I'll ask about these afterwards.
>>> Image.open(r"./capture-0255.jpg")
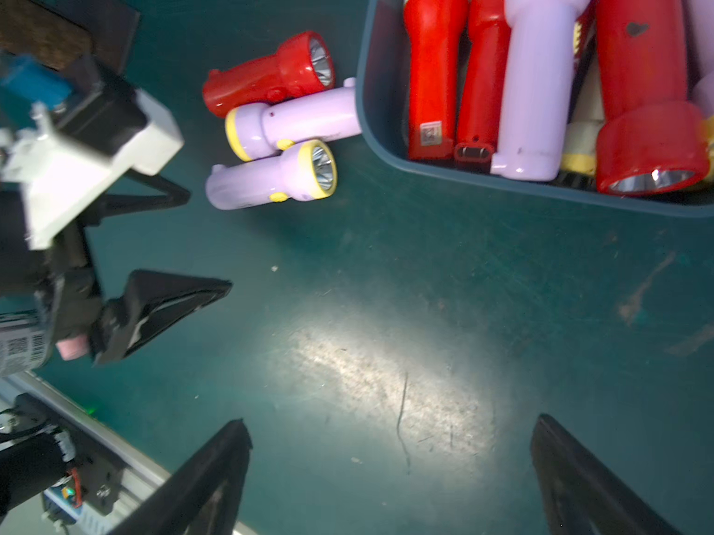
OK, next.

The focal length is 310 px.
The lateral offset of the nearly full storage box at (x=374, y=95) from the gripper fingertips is 0.4 cm to the left.
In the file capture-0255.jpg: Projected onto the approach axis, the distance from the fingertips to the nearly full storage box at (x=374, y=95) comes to 19.3 cm.
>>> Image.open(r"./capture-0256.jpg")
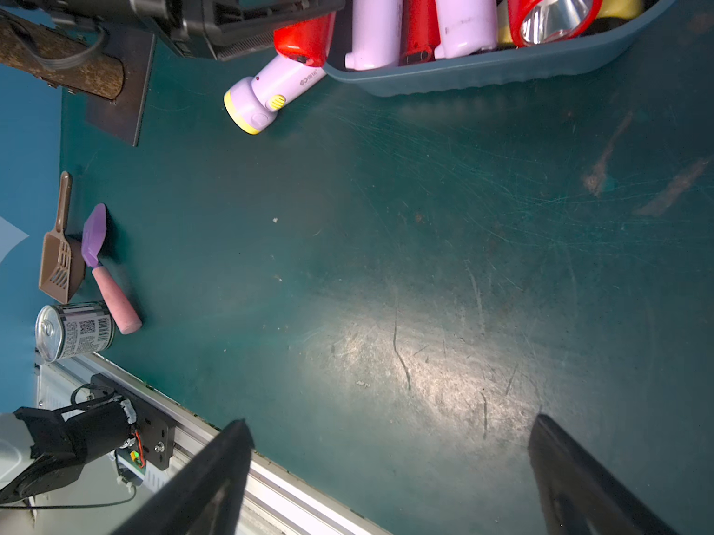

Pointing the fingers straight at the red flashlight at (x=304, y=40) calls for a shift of 5.1 cm to the left and 12.2 cm up.
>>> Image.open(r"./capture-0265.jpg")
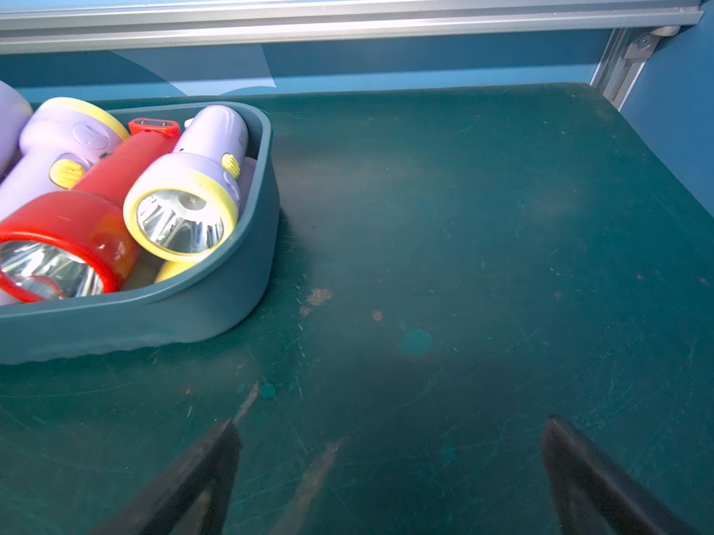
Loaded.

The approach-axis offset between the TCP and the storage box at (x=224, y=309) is 8.3 cm.
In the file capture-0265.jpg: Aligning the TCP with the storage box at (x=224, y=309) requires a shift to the left.
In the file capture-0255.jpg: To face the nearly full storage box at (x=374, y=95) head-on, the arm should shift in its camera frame up.
